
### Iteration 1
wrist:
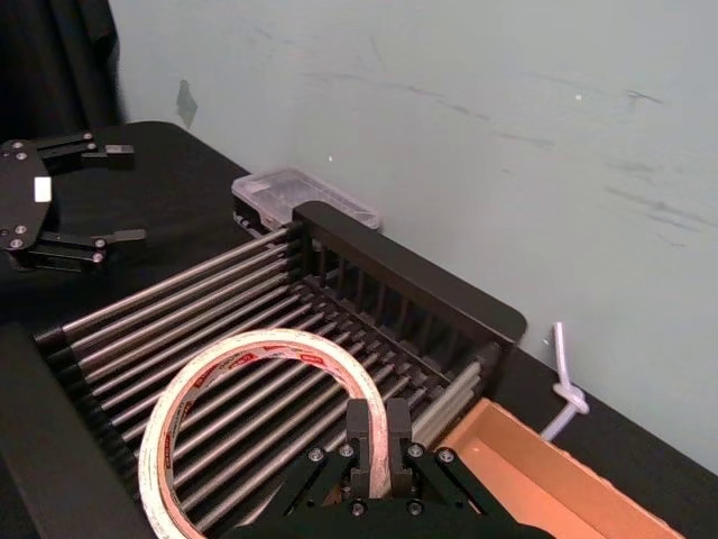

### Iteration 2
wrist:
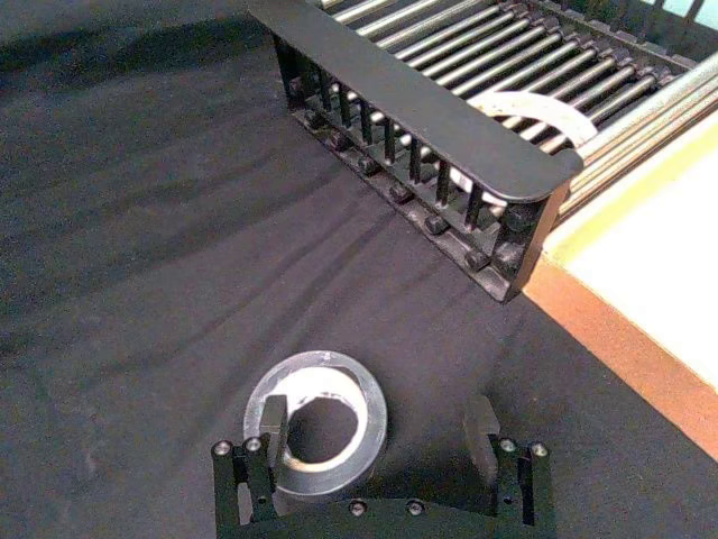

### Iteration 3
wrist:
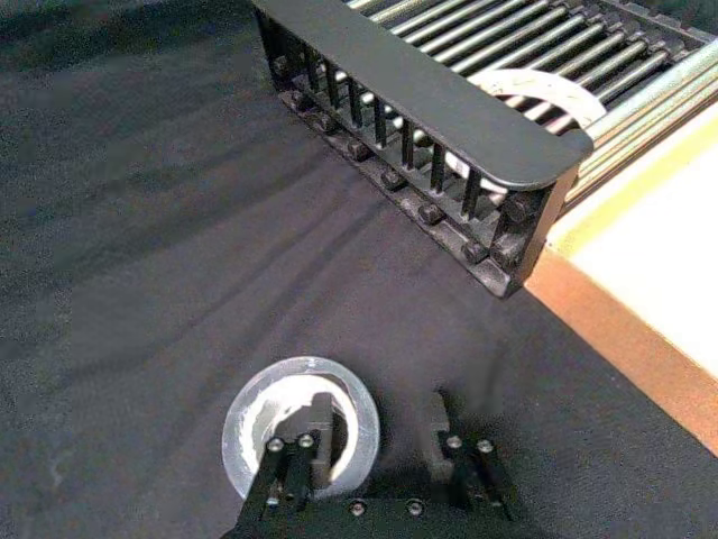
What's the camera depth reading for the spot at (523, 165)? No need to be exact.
5 inches

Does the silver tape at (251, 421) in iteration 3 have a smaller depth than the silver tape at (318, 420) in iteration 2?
yes

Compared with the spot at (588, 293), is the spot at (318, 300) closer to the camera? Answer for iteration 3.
no

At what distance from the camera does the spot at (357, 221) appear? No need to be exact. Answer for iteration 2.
11 inches

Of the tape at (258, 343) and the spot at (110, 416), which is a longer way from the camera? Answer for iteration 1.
the spot at (110, 416)

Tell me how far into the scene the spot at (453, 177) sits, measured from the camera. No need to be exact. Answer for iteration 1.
15 inches

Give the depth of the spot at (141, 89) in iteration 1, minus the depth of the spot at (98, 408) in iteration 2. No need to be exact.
23 inches

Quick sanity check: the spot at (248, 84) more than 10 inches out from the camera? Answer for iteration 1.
yes

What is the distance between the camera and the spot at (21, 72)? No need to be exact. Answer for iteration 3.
14 inches

